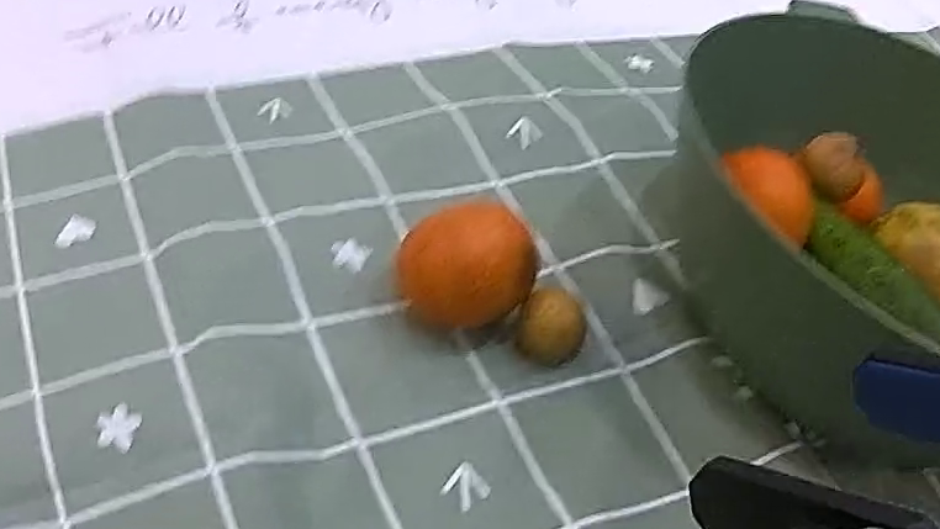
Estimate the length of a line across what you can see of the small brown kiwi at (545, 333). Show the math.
Actual span ≈ 2.6 cm
Edges: (526, 359), (575, 295)
Span in pixels = √((575 - 526)² + (359 - 295)²) = 81 px
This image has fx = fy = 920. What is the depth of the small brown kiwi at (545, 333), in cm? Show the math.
Distance from the camera = focal length · actual span / span in pixels = 920 · 2.6 / 81 = 29.5 cm
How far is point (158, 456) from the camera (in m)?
0.265
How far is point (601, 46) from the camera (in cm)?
43.8
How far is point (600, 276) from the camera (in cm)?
32.6
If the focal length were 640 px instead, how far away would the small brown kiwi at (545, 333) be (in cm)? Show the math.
Distance from the camera = focal length · actual span / span in pixels = 640 · 2.6 / 81 = 20.5 cm
